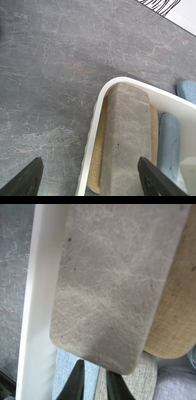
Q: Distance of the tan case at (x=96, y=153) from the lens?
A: 0.177 m.
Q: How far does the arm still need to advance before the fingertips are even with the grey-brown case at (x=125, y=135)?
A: 0.054 m.
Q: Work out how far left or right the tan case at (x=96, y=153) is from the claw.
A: Right 0.009 m.
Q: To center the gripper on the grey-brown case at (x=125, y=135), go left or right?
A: Right.
